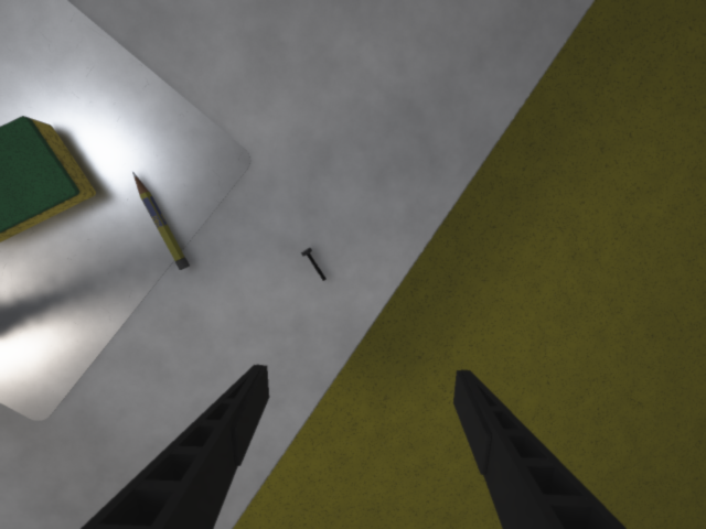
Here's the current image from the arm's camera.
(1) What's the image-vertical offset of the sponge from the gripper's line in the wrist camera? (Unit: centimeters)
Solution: Relative to where the jaws point in the wrist view, the sponge is 6.5 cm up.
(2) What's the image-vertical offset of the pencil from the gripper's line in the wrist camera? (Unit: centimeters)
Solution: Relative to where the jaws point in the wrist view, the pencil is 1.9 cm up.
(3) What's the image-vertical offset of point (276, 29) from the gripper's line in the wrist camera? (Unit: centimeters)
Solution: Relative to where the jaws point in the wrist view, point (276, 29) is 20.2 cm up.
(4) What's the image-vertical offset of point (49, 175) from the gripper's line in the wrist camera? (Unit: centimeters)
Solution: Relative to where the jaws point in the wrist view, point (49, 175) is 6.5 cm up.
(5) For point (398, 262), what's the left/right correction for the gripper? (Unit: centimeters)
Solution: The lateral offset of point (398, 262) from the gripper fingertips is 4.0 cm right.
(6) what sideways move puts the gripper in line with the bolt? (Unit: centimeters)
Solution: The lateral shift required before the jaws line up with the bolt is 5.3 cm left.
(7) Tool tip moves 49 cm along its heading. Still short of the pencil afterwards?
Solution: No
